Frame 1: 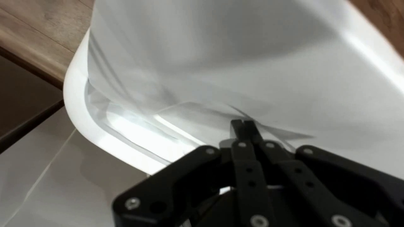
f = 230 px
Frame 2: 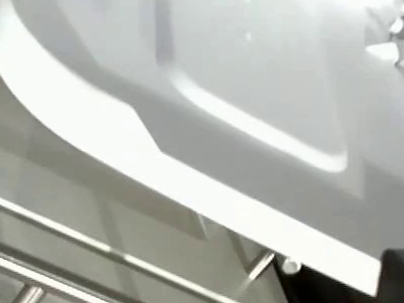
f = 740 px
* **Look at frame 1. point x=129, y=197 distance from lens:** 9 cm
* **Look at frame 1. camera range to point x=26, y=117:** 45 cm
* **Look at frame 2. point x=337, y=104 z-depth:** 42 cm
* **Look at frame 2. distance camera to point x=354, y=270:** 29 cm
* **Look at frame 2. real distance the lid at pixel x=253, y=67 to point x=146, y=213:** 13 cm
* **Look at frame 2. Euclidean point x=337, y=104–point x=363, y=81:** 6 cm
